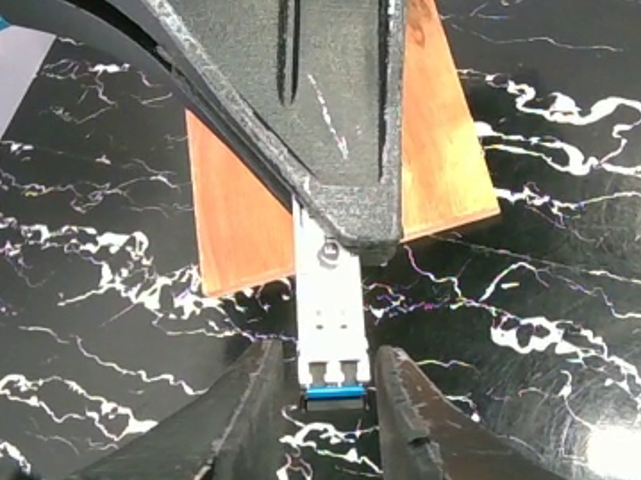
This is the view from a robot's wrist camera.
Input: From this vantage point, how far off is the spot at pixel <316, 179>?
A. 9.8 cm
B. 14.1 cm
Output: B. 14.1 cm
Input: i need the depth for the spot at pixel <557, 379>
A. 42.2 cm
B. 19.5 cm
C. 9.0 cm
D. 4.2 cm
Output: A. 42.2 cm
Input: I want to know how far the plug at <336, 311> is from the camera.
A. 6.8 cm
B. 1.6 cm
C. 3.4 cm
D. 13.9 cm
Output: D. 13.9 cm
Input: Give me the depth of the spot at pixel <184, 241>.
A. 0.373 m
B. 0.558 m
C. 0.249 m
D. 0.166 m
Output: B. 0.558 m
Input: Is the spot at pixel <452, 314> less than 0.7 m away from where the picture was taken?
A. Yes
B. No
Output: A. Yes
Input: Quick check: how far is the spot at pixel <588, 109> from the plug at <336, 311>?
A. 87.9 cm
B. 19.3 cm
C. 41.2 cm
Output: C. 41.2 cm
